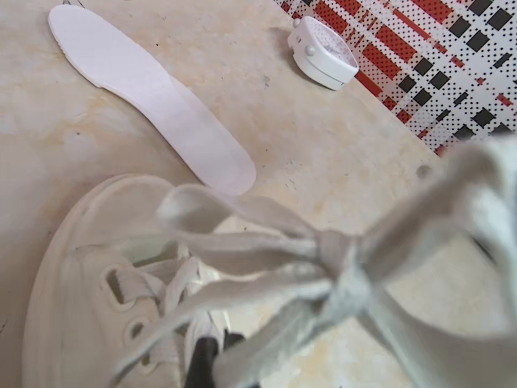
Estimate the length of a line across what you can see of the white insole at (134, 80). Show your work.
Actual size ≈ 23.7 cm
Edges: (53, 8), (251, 185)
Apparent size = √((251 - 53)² + (185 - 8)²) = 266 px
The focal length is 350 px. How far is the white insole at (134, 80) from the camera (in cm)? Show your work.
Distance = focal length × actual size / apparent size = 350 × 23.7 / 266 = 31.2 cm
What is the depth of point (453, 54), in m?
0.521
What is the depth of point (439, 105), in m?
0.551
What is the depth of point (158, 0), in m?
0.451
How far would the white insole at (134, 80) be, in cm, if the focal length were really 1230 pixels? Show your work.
Distance = focal length × actual size / apparent size = 1230 × 23.7 / 266 = 109.6 cm
